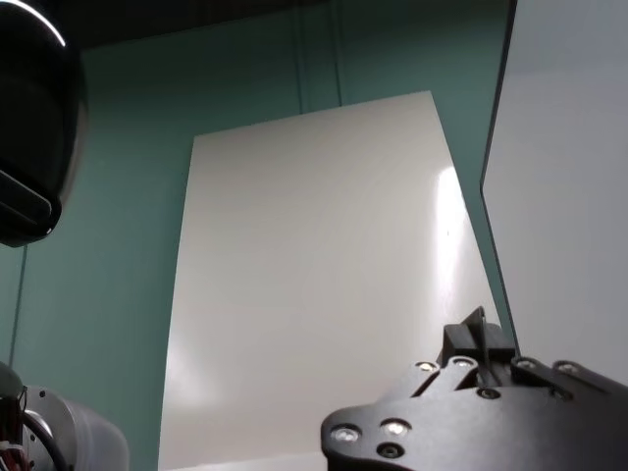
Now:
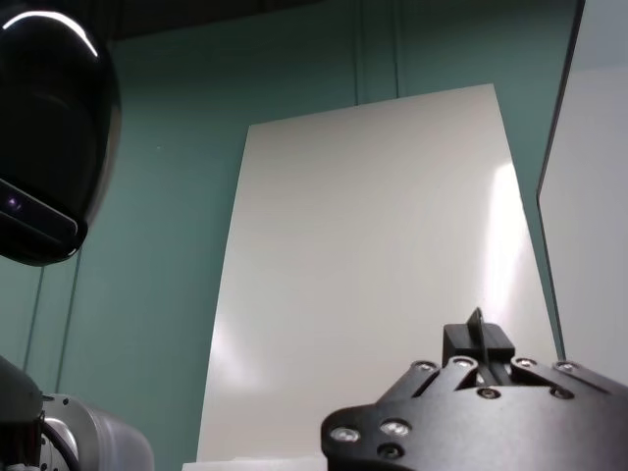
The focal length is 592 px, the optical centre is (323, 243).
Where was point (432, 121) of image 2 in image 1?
[375, 128]
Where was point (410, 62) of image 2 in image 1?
[352, 72]
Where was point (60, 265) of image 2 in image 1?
[0, 284]
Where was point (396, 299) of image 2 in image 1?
[349, 300]
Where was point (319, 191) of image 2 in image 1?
[268, 198]
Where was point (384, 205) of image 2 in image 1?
[333, 210]
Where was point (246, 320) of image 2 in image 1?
[200, 328]
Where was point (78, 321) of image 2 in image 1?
[21, 340]
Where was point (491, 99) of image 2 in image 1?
[429, 106]
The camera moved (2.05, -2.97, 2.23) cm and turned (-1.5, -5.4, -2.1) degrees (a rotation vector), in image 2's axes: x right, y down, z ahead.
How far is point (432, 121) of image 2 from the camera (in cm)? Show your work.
Match in image 1: (375, 128)
Lens distortion: small
Without the rotation = (375, 128) rotated by (1.5, 5.4, 2.1) degrees = (437, 113)
Parallax in y = 113 - 121 = -8 px, too small to triangulate
Depth ≈ 181.9 cm
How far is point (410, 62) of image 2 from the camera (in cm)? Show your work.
Match in image 1: (352, 72)
Lens distortion: small
Without the rotation = (352, 72) rotated by (1.5, 5.4, 2.1) degrees = (415, 56)
Parallax in y = 56 - 62 = -6 px, too small to triangulate
Depth ≈ 198.4 cm
